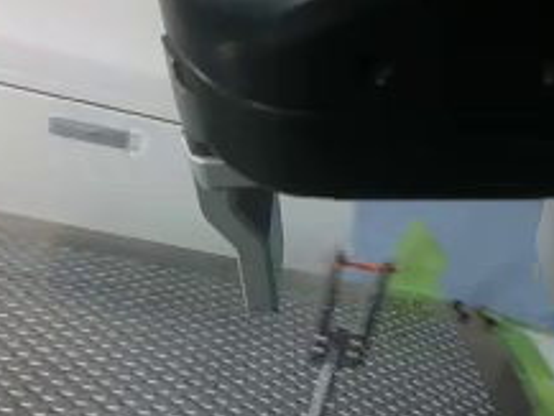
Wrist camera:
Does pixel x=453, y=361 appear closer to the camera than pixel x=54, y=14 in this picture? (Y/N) Y
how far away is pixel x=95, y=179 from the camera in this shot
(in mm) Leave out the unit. 1260
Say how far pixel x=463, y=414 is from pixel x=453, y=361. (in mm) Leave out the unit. 94
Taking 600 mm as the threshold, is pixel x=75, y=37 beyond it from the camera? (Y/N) Y
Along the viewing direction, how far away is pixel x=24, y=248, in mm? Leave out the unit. 731
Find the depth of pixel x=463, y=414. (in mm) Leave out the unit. 599
